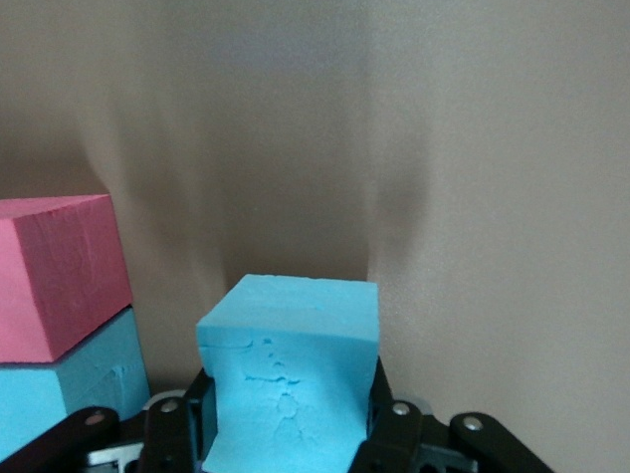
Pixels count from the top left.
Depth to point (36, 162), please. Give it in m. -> 0.195 metres
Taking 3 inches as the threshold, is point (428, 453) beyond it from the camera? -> yes
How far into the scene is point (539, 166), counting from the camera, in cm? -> 17.4 centimetres
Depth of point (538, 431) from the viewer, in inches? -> 8.3 inches
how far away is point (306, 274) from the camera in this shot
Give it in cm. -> 19.8 centimetres
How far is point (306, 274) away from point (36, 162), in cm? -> 14.7 centimetres
